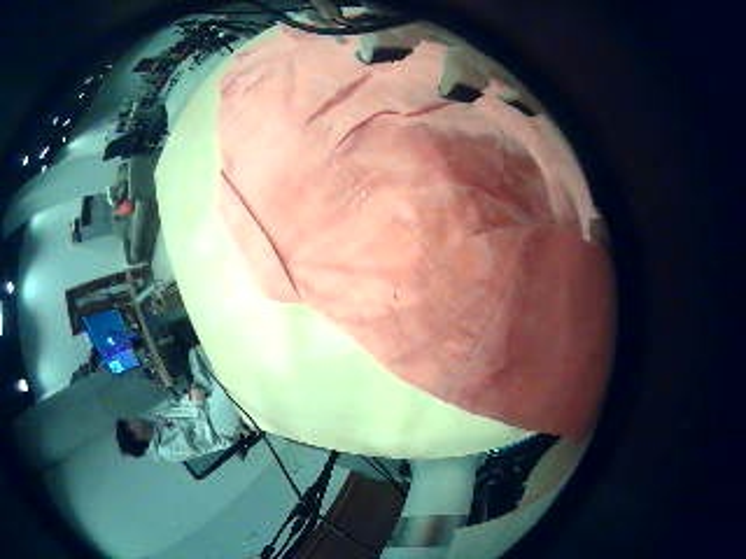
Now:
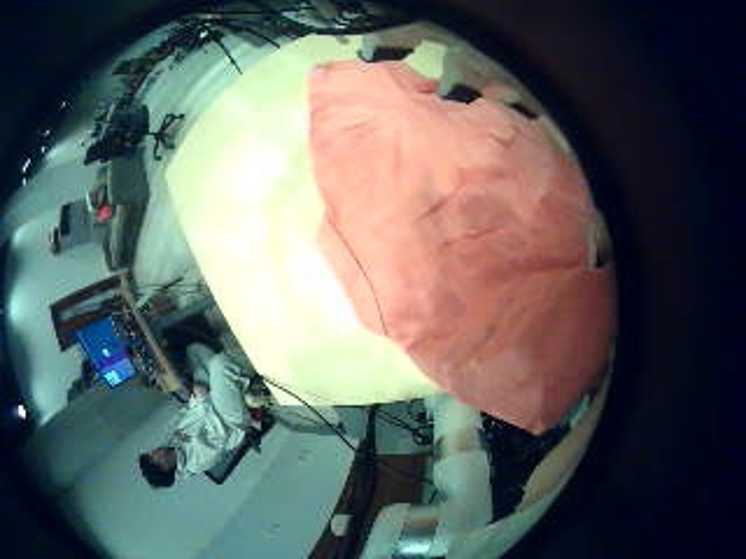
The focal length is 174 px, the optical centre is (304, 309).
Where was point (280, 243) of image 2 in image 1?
[222, 239]
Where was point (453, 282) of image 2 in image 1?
[458, 300]
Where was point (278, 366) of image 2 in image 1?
[235, 383]
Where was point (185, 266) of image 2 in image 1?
hidden
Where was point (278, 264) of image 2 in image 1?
[221, 265]
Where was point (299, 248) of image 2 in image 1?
[237, 244]
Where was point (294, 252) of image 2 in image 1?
[233, 250]
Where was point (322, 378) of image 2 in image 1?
[276, 408]
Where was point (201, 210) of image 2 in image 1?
[171, 208]
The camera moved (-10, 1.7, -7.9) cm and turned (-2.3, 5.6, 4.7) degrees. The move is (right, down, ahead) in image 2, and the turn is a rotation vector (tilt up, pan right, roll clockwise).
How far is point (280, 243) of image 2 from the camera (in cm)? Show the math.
Same point in image 1: (222, 239)
Lens distortion: too large to triangulate
Estimated depth ≈ 27.6 cm
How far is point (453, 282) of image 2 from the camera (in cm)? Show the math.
Same point in image 1: (458, 300)
Lens distortion: too large to triangulate
Estimated depth ≈ 18.7 cm
